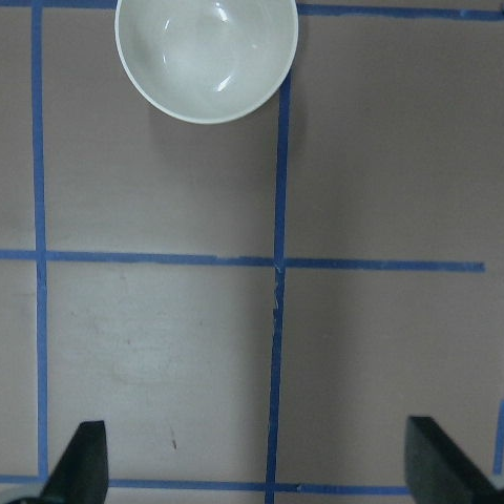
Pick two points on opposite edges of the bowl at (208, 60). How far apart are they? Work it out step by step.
Physical size ≈ 14.3 cm
Edges: (122, 61), (292, 61)
Apparent size = 292 − 122 = 170 px
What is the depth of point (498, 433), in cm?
51.0
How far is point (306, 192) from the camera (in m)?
0.48
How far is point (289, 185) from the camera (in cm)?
47.9
